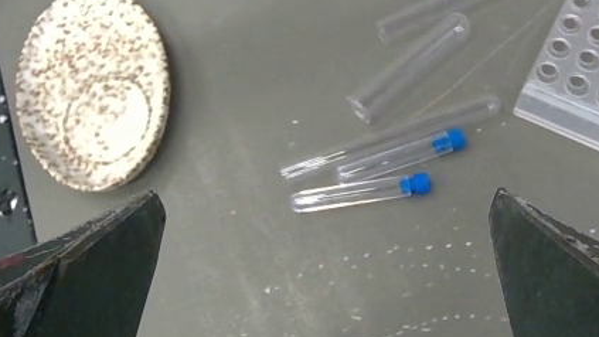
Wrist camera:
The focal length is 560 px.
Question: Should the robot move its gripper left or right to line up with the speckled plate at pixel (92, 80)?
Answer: left

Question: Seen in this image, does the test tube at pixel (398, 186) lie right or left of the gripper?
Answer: right

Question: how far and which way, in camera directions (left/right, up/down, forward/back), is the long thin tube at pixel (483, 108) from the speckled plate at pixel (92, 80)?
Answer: right 27.5cm, down 2.2cm and back 3.8cm

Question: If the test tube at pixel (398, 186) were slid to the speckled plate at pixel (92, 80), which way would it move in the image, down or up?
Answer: up

